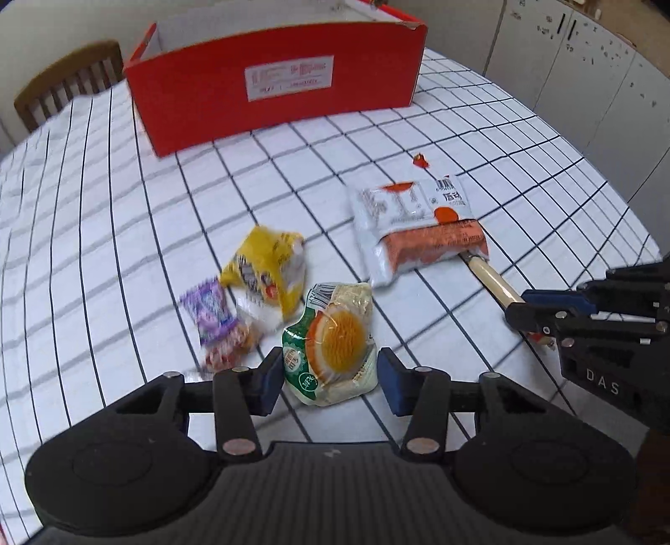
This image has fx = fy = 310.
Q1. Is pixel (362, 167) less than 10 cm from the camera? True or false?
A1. False.

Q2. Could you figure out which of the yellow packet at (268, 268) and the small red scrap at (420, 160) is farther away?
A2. The small red scrap.

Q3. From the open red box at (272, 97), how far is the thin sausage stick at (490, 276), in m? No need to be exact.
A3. About 0.23 m.

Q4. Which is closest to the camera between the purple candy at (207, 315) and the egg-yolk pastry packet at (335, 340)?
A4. The egg-yolk pastry packet.

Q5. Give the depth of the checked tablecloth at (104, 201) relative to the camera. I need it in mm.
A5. About 231 mm.

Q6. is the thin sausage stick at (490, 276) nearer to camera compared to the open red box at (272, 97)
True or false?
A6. True.

